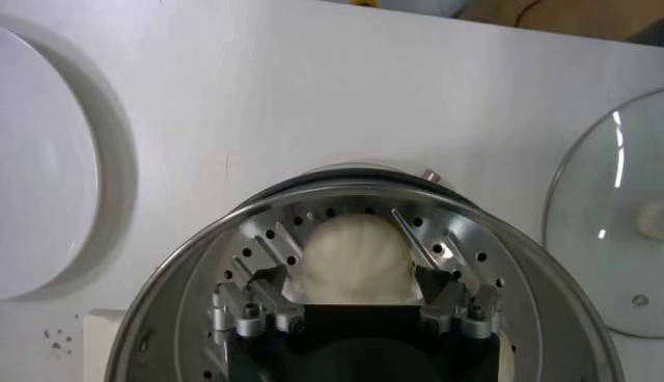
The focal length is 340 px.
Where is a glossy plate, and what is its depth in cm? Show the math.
Pixel: (49, 174)
Edge pixels: (49, 63), (49, 280)
Span in the image = 280 - 63 = 217 px
Physical span ≈ 24.5 cm
Distance from the camera = focal length * physical span / span in the image = 340 * 24.5 / 217 = 38.4 cm
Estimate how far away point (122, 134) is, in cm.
39.0
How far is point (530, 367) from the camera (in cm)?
25.8
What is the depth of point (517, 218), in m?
0.39
